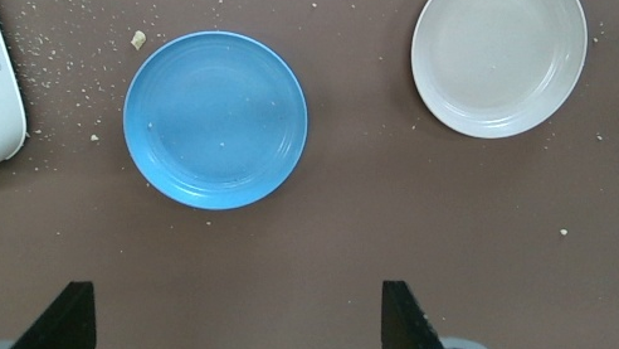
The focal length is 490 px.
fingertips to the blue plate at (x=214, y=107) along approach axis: 38.2 cm
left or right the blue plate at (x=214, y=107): Left
